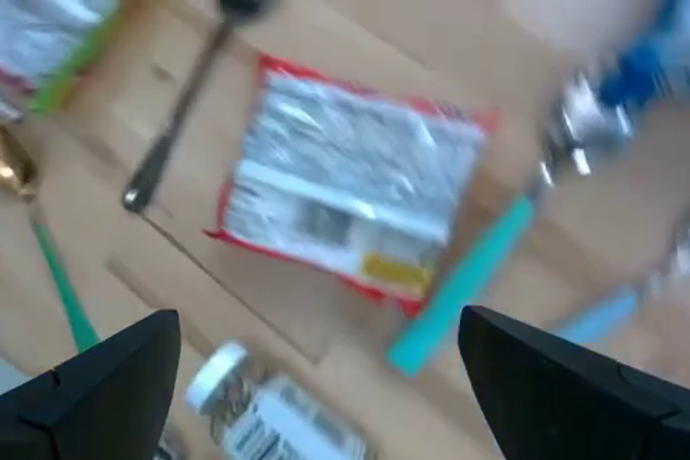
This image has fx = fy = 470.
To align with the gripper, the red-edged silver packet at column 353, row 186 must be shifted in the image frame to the left.
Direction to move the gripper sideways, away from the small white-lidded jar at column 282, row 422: right.
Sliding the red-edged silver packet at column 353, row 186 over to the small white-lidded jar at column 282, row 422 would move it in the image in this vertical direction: down.
